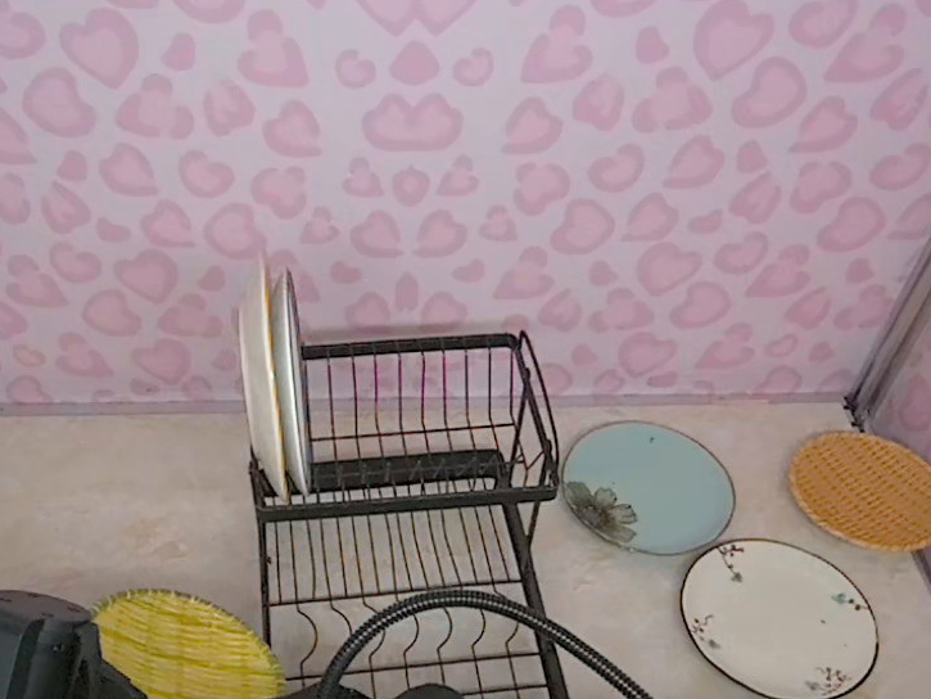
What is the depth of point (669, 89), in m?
0.955
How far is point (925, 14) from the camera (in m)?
0.901
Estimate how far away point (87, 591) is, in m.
1.062
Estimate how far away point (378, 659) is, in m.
0.980
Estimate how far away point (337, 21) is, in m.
0.908
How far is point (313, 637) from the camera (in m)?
0.986
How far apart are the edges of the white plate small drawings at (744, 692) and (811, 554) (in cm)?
19.5
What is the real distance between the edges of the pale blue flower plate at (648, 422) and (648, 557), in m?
0.192
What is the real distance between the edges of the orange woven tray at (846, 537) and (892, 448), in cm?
14.6
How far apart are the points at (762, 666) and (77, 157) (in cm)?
87.5
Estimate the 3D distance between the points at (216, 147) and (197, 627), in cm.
50.3
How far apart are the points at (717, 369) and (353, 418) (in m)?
0.555
